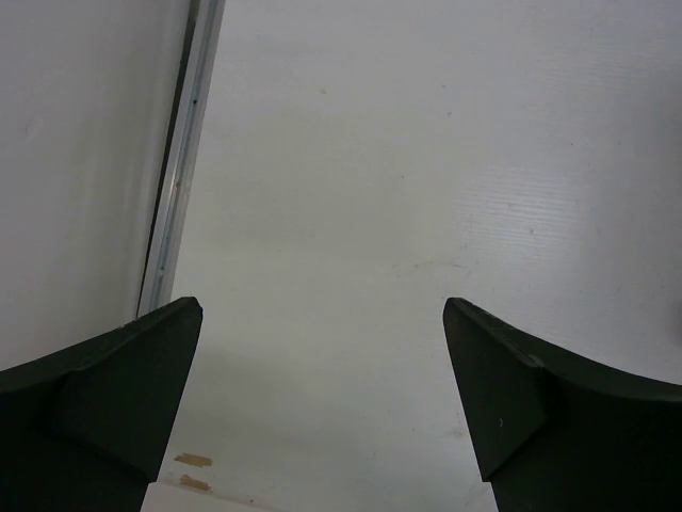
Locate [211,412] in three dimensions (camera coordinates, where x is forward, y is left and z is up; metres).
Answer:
(0.332, 0.106, -0.120)

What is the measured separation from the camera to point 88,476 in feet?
0.269

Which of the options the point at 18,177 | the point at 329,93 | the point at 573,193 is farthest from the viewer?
the point at 329,93

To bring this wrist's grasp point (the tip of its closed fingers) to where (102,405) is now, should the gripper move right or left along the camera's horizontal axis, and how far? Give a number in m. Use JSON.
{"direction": "left", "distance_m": 0.045}

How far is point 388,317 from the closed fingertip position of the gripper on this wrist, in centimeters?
17.9

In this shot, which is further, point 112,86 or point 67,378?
point 112,86

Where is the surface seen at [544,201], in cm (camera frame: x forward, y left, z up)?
(31.4, -15.2, 4.6)

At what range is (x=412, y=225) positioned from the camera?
1.065 feet

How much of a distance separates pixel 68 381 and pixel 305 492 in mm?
289

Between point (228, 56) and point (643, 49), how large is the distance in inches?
12.97

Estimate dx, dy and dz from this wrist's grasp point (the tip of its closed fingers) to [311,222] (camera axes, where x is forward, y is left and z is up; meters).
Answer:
(0.185, 0.020, 0.048)

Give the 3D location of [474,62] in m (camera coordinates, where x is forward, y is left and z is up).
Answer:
(0.328, -0.104, 0.158)

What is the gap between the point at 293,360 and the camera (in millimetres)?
328

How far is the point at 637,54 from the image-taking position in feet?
1.031

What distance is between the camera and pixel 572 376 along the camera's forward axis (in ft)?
0.255

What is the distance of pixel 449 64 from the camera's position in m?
0.331

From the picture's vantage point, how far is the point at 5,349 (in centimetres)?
27.7

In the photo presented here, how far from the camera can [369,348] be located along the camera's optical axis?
0.321m

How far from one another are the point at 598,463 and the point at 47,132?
0.353m

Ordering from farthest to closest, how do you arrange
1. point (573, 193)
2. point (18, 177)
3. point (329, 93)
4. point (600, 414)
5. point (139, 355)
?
1. point (329, 93)
2. point (573, 193)
3. point (18, 177)
4. point (139, 355)
5. point (600, 414)

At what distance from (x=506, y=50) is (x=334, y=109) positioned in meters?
0.144

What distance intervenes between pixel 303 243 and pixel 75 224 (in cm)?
17.8

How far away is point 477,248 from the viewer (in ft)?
1.042

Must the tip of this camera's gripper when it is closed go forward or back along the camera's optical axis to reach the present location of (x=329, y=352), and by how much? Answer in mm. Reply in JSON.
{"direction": "forward", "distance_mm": 175}

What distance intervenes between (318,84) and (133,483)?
12.43 inches

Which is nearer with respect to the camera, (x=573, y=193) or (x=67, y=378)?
(x=67, y=378)
